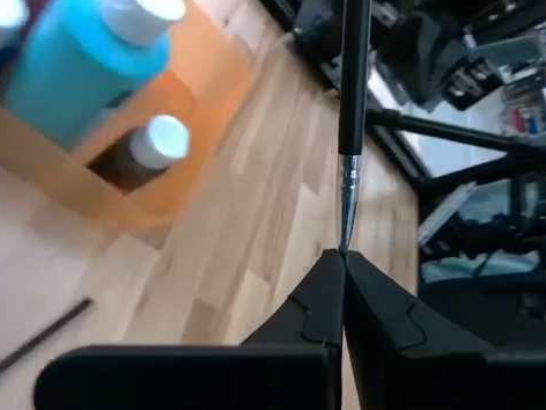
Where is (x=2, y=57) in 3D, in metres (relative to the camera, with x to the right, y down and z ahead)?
(-0.130, -0.071, 0.193)

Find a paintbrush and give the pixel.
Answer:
[349, 103]

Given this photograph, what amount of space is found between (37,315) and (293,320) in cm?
23.3

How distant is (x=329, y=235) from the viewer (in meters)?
0.488

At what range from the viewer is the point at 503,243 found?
797mm

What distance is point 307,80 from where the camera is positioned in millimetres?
545

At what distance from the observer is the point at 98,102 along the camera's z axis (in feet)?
0.631

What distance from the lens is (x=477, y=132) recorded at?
608 millimetres

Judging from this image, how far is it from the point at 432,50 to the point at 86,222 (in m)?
0.326

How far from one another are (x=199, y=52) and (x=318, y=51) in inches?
9.58

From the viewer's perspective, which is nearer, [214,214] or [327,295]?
[327,295]

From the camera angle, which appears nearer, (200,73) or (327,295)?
(327,295)

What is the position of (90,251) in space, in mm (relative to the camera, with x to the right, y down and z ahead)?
(-127, 33, 272)

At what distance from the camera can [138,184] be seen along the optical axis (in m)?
0.247

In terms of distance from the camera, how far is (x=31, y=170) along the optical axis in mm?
246

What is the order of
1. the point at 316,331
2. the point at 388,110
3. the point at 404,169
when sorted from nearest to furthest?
the point at 316,331, the point at 388,110, the point at 404,169

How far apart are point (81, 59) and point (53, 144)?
2.56 inches

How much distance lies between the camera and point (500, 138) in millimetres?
606
